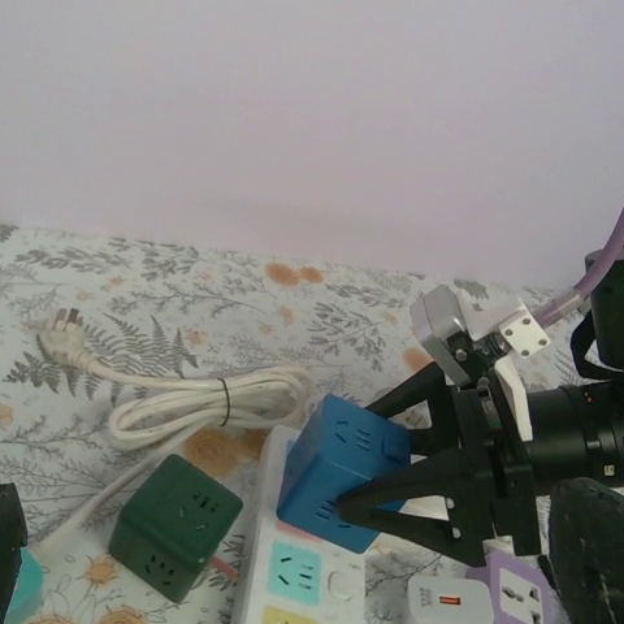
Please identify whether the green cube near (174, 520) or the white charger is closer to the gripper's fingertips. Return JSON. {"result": "green cube"}
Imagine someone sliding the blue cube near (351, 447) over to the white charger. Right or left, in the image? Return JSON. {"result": "right"}
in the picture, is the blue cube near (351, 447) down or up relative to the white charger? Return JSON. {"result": "up"}
